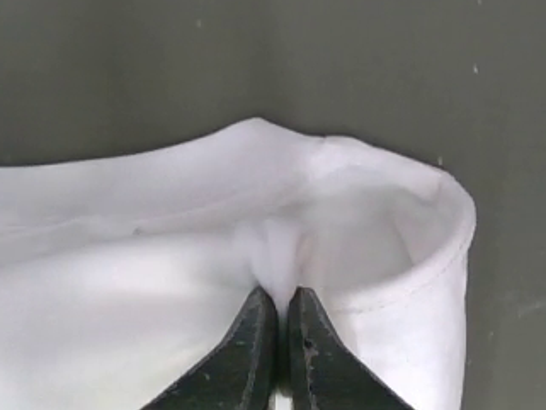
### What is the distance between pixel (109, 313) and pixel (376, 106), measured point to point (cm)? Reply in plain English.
Straight line: 9.6 centimeters.

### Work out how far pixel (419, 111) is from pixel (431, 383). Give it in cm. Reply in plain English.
Best guess: 7.7 centimeters.

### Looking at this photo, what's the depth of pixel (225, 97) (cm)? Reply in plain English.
Roughly 19.9 centimeters from the viewpoint.

